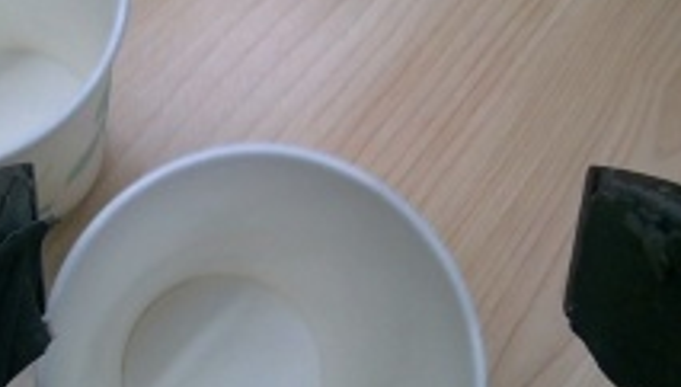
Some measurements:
Say the depth of the surface at column 509, row 30. Give it in centimetres. Roughly is fine. Leave out the unit.

23

How far apart, point to point, are the surface at column 509, row 30 and the surface at column 493, row 119 in centimetres? Roughly is fine. Leave out the unit.

3

Can you tell me which is farther away, the surface at column 209, row 311 or the surface at column 653, row 158?

surface at column 653, row 158

Any idea how far the surface at column 653, row 158 is from the surface at column 452, row 161 in centimetres? Roughly is fine. Leave out the unit.

7

What is the Euclidean distance between the surface at column 548, row 145 and the surface at column 276, row 119 in centimetres? Roughly is fine. Leave out the unit.

8

I want to know how far the surface at column 493, row 119 is from the camera. Give it in centimetres. Roughly is fine. Leave out the unit.

22

What is the depth value of the surface at column 276, row 119 in centimetres? Roughly is fine. Leave out the unit.

20

What's the distance to the surface at column 452, row 161 from the camera position in centimetres? Roughly is fine. Leave out the unit.

21

